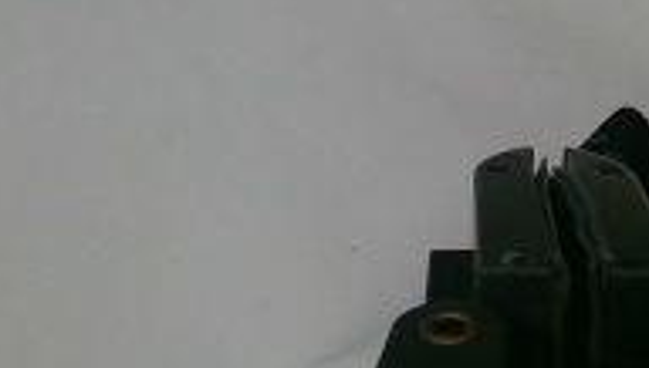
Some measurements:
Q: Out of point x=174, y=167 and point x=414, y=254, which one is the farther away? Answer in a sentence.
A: Between point x=174, y=167 and point x=414, y=254, the one lying at greater depth is point x=174, y=167.
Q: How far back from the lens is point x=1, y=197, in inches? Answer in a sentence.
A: The z-distance from the camera to point x=1, y=197 is 7.5 inches.
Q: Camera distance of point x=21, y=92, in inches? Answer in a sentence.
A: Point x=21, y=92 is at a depth of 8.3 inches.
